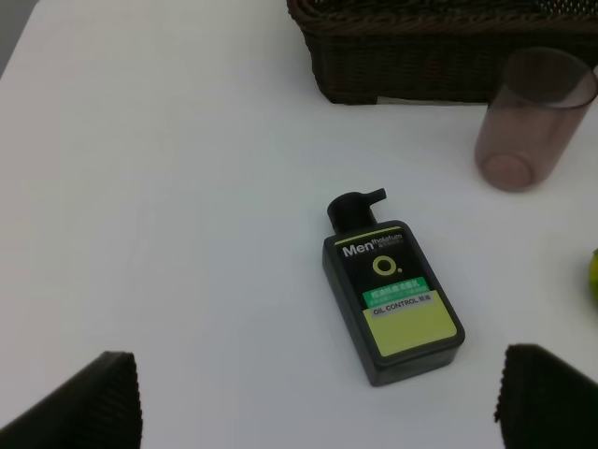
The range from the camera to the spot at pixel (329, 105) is 55.0 cm.
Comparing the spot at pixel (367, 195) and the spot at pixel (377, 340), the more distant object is the spot at pixel (367, 195).
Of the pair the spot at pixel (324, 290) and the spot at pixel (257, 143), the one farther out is the spot at pixel (257, 143).
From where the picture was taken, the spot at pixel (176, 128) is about 52.7 cm away.
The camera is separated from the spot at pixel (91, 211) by 46.7 cm.
